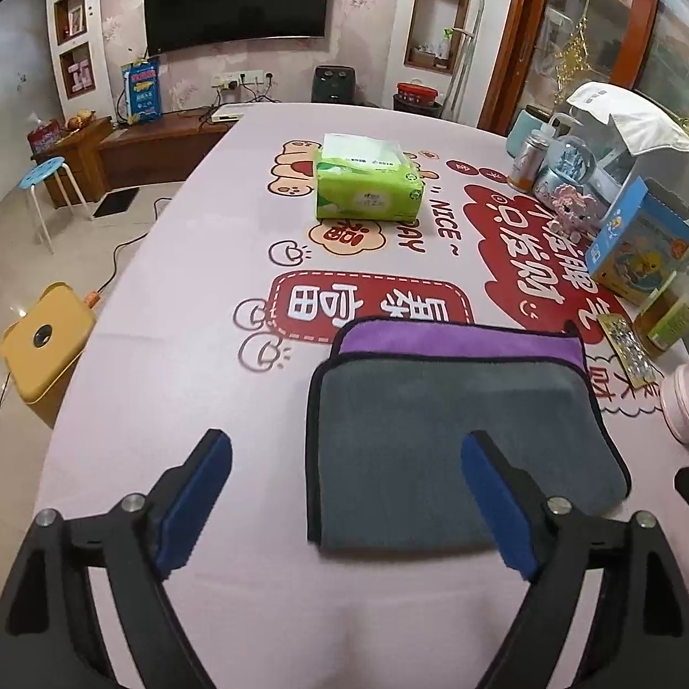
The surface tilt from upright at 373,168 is 80 degrees.
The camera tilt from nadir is 34 degrees.
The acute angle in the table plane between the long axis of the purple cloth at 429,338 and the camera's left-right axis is 2 degrees.
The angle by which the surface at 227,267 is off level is 0 degrees.
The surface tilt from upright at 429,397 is 86 degrees.
